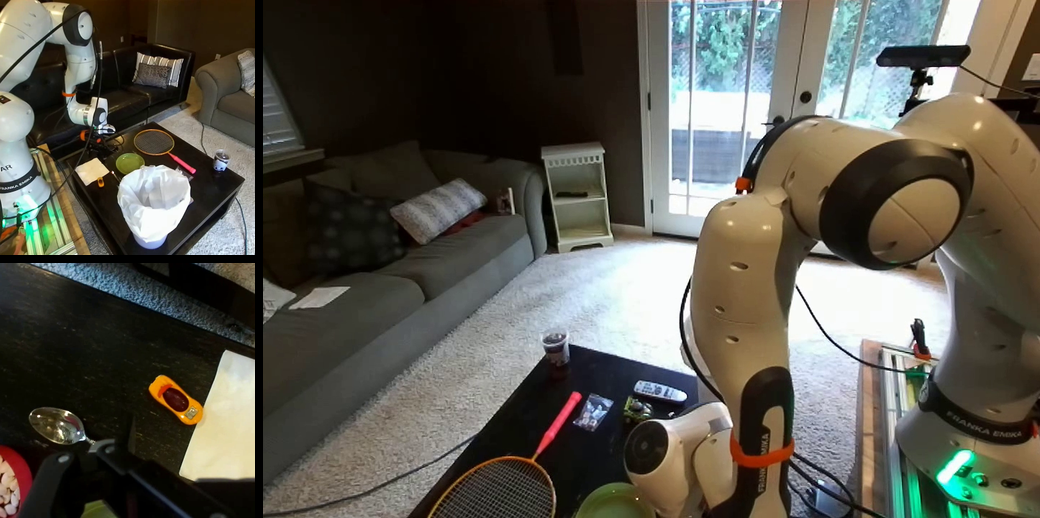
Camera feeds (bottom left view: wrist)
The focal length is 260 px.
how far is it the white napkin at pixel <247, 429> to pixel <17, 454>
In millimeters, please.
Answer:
292 mm.
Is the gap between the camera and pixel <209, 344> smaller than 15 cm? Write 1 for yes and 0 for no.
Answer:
0
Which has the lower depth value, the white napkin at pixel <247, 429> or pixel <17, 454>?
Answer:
The white napkin at pixel <247, 429>.
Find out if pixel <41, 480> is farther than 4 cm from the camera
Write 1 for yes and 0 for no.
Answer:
1
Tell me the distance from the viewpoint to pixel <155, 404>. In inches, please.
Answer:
12.7 in.
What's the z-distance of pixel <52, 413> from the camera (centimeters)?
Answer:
32.7 cm.
